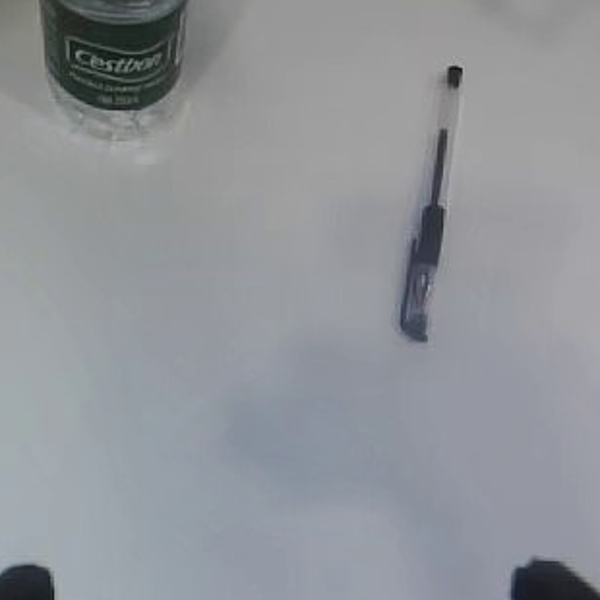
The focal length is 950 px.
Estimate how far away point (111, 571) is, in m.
0.363
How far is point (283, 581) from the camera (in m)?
0.371
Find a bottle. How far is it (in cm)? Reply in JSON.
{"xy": [113, 0], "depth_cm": 35.3}
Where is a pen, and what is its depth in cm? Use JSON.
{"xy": [426, 246], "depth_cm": 42.8}
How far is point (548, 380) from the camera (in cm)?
42.1
